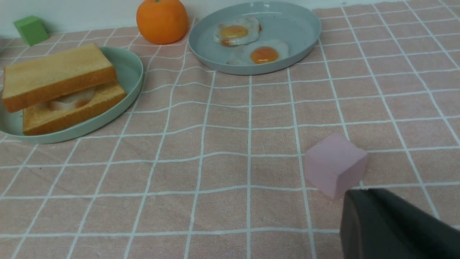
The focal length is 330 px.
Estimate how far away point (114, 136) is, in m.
0.360
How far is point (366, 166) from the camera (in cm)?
28.9
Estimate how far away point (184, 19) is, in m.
0.498
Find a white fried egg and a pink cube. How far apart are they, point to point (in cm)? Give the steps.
White fried egg: at (70, 102), depth ≈ 37.5 cm
Pink cube: at (334, 163), depth ≈ 25.1 cm
Offset across the image ≈ 27.2 cm
Depth offset = 37.5 - 25.1 = 12.4 cm
Straight-line distance = √(offset across the image² + depth offset²) = √(27.2² + 12.4²) = 29.9 cm
